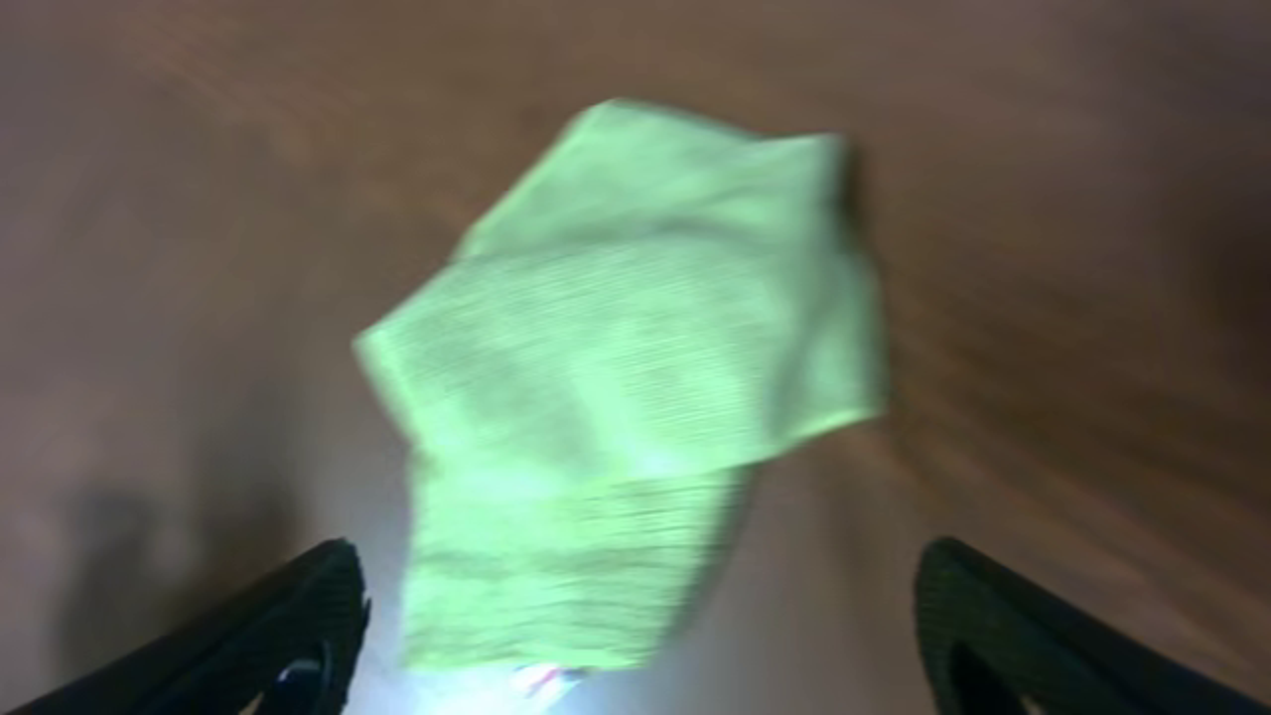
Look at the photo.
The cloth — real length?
26.3 cm
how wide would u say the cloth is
16.9 cm
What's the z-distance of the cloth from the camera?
24.5 cm
